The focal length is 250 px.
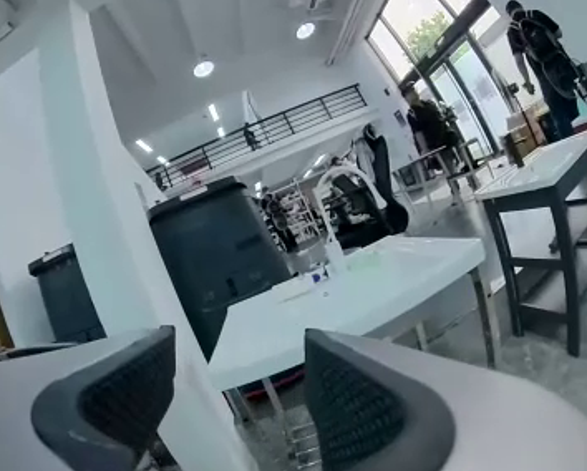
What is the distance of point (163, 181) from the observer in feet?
18.14

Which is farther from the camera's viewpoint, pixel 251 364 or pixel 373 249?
pixel 373 249

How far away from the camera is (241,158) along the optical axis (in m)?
6.03

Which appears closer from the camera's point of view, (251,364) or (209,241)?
(251,364)

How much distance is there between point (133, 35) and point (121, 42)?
1.036ft

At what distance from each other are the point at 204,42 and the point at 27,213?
6166mm

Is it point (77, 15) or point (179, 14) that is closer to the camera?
point (77, 15)

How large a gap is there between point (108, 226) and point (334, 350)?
86.1 cm

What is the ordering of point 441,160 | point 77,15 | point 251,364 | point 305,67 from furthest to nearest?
point 305,67 > point 441,160 > point 77,15 > point 251,364

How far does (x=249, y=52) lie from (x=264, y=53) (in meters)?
0.46

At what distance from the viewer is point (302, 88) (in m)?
6.49

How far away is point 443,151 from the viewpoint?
2.82 meters

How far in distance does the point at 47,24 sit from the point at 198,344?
68.00 inches

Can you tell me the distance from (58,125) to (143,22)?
554.6 cm

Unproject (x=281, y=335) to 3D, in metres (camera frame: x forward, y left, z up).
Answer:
(0.569, 0.023, -0.232)

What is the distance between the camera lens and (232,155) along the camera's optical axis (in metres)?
6.11

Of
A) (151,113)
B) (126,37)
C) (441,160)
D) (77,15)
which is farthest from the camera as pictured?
(151,113)

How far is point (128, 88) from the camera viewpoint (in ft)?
15.83

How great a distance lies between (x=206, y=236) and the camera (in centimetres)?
109.0

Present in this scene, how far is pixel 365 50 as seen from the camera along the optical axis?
19.336ft

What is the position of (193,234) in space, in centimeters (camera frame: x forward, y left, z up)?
(107.4, 45.2, -0.2)

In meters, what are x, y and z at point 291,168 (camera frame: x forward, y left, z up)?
(6.755, 0.032, 1.832)

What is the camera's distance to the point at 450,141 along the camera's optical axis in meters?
2.77
